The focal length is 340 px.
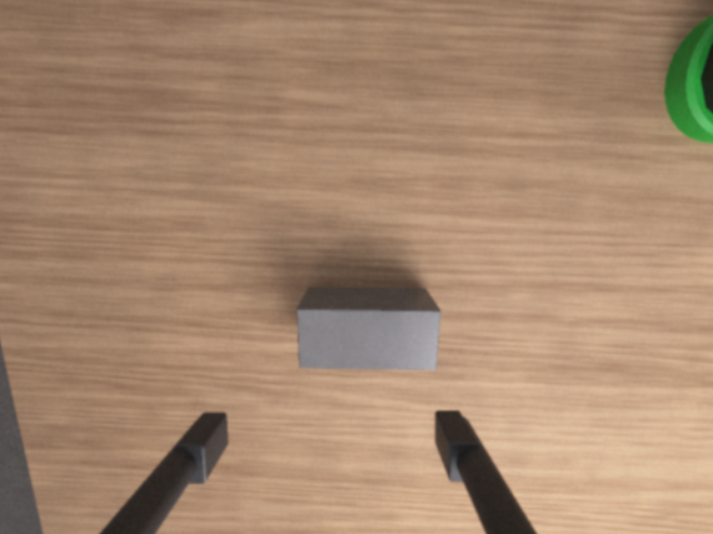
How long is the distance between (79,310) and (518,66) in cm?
40.8

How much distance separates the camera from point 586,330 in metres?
0.295

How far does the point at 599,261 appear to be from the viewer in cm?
28.2

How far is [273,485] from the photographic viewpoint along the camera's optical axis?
0.334 metres

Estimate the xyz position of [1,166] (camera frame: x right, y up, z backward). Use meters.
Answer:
(-0.282, 0.079, -0.268)

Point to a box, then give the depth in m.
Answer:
[368,329], 0.237 m

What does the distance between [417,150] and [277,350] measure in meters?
0.206

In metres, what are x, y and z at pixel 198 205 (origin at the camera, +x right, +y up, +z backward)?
(-0.128, 0.049, -0.274)

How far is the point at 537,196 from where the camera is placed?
0.887 feet

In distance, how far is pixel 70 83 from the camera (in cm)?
25.5

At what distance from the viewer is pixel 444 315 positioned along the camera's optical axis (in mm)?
293

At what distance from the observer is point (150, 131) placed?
0.262 meters

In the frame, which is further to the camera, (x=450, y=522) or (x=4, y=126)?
(x=450, y=522)

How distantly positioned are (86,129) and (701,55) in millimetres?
439

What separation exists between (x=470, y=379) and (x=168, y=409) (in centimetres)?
28.4

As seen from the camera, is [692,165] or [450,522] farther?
[450,522]

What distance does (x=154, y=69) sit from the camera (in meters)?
0.252
